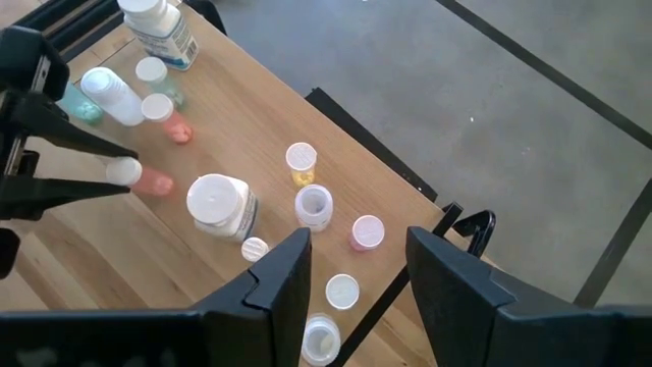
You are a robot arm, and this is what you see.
Since the pink bottle at 157,107 won't move, the white cap at 342,289 must go to the left in the image to meet it.
best vertical move in the frame to get away from the pink bottle at 157,107: down
The side of the image the white cap at 342,289 must move toward to reach the white-capped bottle at 105,88 is the left.
the on-screen vertical direction for getting the white cap at 342,289 to the white-capped bottle at 105,88 is up
